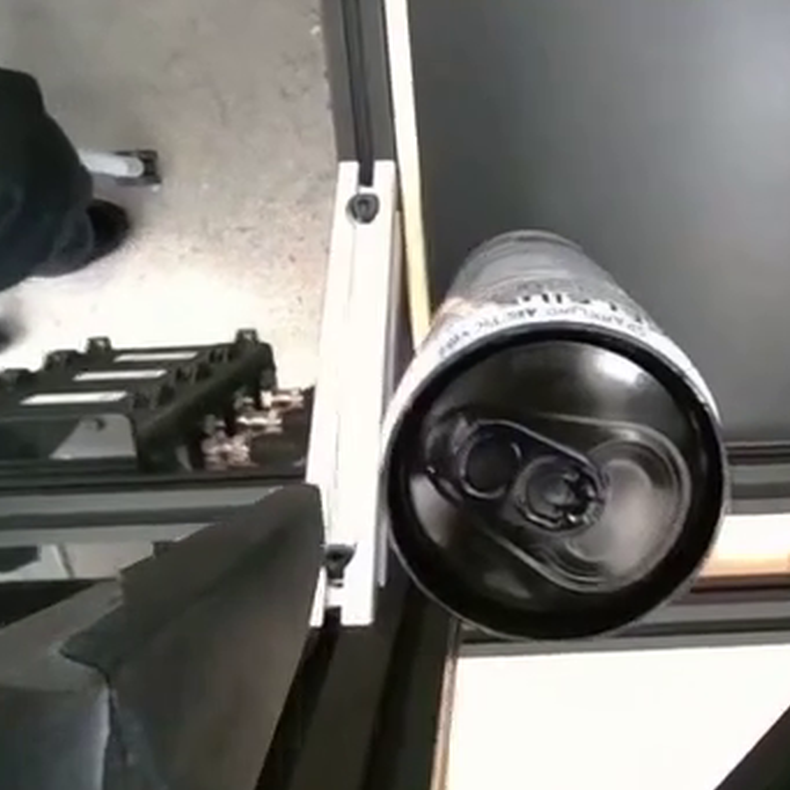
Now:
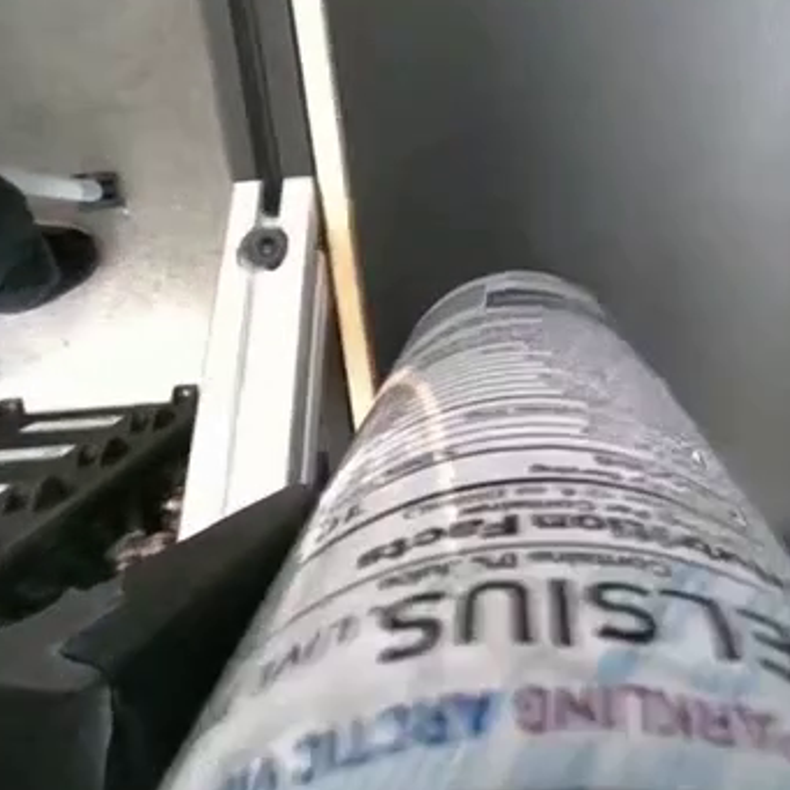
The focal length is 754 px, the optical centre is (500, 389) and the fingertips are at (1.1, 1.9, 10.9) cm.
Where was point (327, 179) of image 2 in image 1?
[404, 158]
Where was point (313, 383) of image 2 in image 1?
[395, 310]
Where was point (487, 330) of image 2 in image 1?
[517, 257]
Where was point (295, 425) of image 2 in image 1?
[386, 339]
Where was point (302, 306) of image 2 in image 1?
[389, 251]
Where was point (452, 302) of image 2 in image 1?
[491, 244]
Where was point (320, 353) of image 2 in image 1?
[398, 289]
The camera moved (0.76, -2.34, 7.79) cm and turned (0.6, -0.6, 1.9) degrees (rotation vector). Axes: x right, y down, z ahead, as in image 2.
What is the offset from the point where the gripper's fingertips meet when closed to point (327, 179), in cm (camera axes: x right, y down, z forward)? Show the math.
Match in image 1: (404, 158)
Lens distortion: small
Without the rotation = (404, 158) rotated by (-0.6, 0.6, -1.9) degrees = (405, 170)
Parallax in x = 405 - 327 = 78 px
Pixels from centre = 405 - 500 = -95 px
Depth = (focal length * move right - pixels from centre * move ahead) / parallax = (754 * 0.76 - (-95) * 7.79) / 78 = (573.04 - (-740.05)) / 78 = 1313.09 / 78 = 16.8 cm
Right of the camera = (x - centre x) * depth / focal length = (327 - 500) * 16.8 / 754 = -3.9 cm
Down from the camera = (y - centre y) * depth / focal length = (179 - 389) * 16.8 / 754 = -4.7 cm
From the fingertips = (right, down, depth) - fingertips = (-3.9, -4.7, 16.8) - (1.1, 1.9, 10.9) = (-5.0, -6.6, 5.9) cm
If I closed now, would that point be between the fingertips? no
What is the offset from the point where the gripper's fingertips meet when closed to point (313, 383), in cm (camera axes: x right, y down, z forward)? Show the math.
Match in image 1: (395, 310)
Lens distortion: small
Without the rotation = (395, 310) rotated by (-0.6, 0.6, -1.9) degrees = (401, 321)
Parallax in x = 401 - 313 = 88 px
Pixels from centre = 401 - 500 = -99 px
Depth = (focal length * move right - pixels from centre * move ahead) / parallax = (754 * 0.76 - (-99) * 7.79) / 88 = (573.04 - (-771.21)) / 88 = 1344.25 / 88 = 15.3 cm
Right of the camera = (x - centre x) * depth / focal length = (313 - 500) * 15.3 / 754 = -3.8 cm
Down from the camera = (y - centre y) * depth / focal length = (383 - 389) * 15.3 / 754 = -0.1 cm
From the fingertips = (right, down, depth) - fingertips = (-3.8, -0.1, 15.3) - (1.1, 1.9, 10.9) = (-4.9, -2.0, 4.4) cm
If I closed now, would that point be between the fingertips? no
